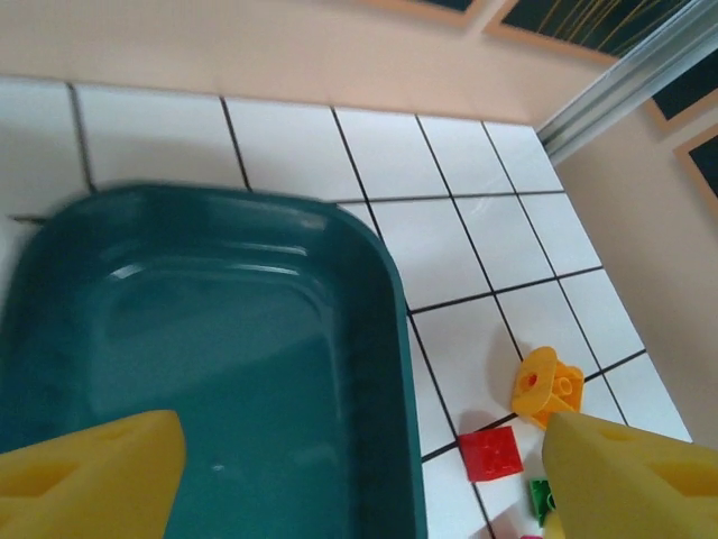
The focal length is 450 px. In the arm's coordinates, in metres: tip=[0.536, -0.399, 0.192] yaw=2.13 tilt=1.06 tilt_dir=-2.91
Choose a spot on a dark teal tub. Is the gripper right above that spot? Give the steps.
Dark teal tub: at (240, 311)
Spot straight below the gripper: (192, 484)
Offset right in the picture ~ 0.009 m
Offset up in the picture ~ 0.093 m
Picture right, in the arm's axes = (cos(yaw), sin(yaw)) = (cos(2.13), sin(2.13)) = (-0.531, 0.848)
Picture up, in the arm's axes = (-sin(yaw), cos(yaw)) = (-0.848, -0.531)
Move = offset right * picture right + offset up * picture up = 0.009 * (-0.531, 0.848) + 0.093 * (-0.848, -0.531) = (-0.084, -0.042) m
Target = tip + move = (0.536, -0.399) + (-0.084, -0.042) = (0.452, -0.441) m
Distance to move = sqrt((-0.084)**2 + (-0.042)**2) = 0.094 m
Lined up (within 0.02 m)? 0.094 >= 0.02, so no
